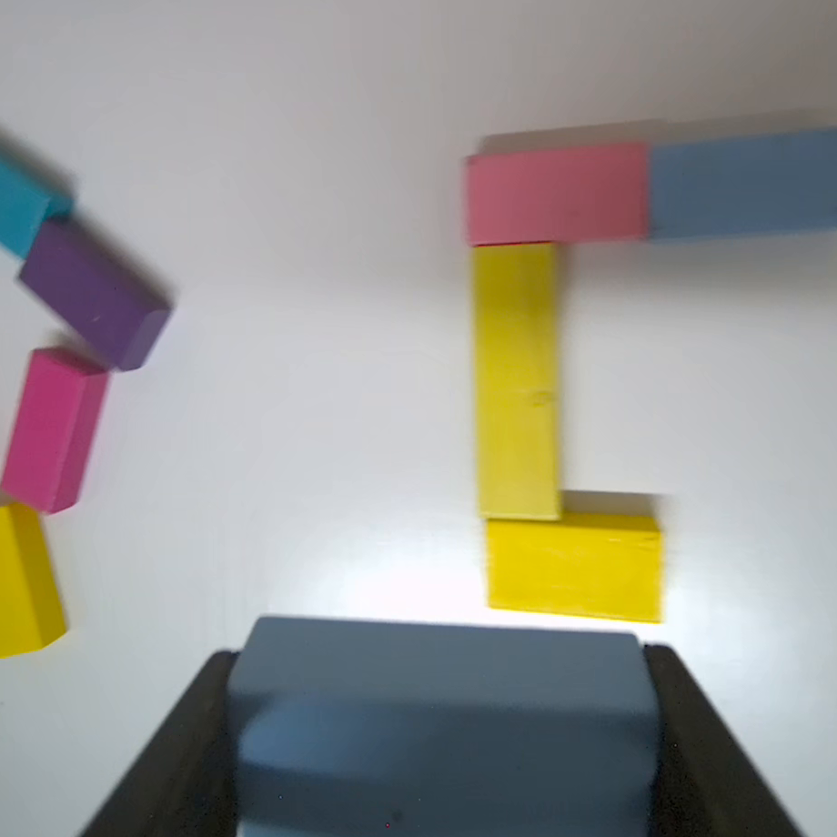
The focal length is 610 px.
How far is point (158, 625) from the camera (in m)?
0.262
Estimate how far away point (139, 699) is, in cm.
26.5
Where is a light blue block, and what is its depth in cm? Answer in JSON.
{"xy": [438, 757], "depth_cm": 8.2}
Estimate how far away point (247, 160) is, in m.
0.245
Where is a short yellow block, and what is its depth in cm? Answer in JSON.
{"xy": [576, 566], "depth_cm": 21.1}
